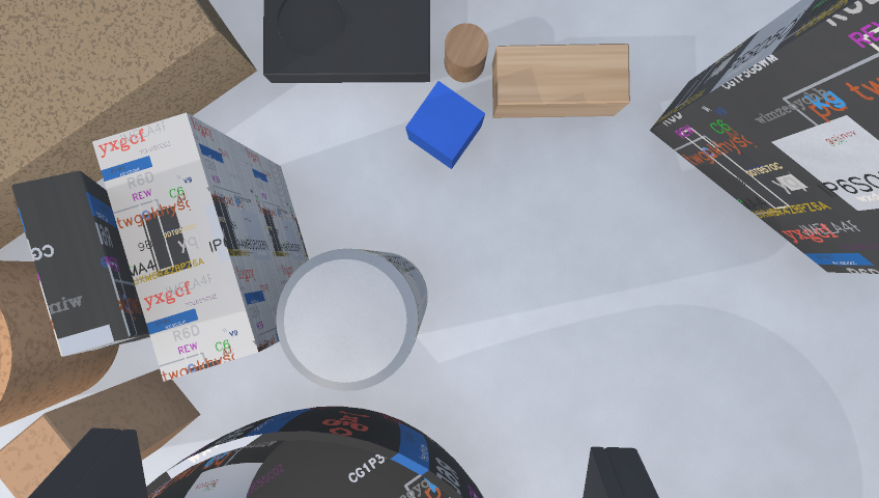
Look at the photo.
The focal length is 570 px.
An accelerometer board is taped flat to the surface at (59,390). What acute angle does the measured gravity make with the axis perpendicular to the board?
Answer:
88 deg
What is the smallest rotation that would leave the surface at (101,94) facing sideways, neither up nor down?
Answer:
90 deg
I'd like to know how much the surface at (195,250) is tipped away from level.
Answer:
0 deg
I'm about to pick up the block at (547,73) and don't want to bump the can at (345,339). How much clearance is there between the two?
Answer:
4 inches
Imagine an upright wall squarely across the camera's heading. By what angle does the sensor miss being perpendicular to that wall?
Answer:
1 deg
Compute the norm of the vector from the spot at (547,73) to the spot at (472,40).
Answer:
2 inches
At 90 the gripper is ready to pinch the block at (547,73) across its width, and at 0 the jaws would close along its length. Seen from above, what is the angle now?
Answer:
3 deg
